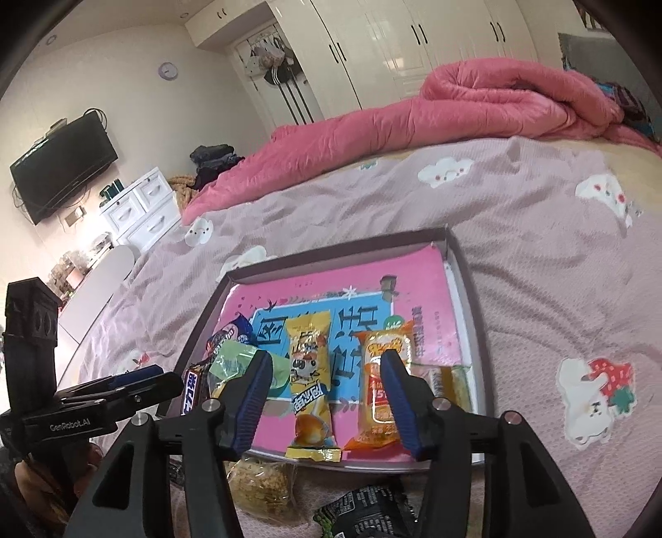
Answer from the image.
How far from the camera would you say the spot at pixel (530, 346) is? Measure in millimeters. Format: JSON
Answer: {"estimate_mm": 149}
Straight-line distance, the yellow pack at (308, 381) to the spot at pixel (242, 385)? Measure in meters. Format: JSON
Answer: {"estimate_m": 0.094}
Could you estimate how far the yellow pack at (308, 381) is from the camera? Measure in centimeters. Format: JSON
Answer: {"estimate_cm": 17.7}
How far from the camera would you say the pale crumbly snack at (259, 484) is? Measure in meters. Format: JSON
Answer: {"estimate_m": 0.126}
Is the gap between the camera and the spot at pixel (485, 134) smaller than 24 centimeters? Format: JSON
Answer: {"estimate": false}
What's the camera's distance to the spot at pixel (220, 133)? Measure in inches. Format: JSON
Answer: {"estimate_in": 84.8}
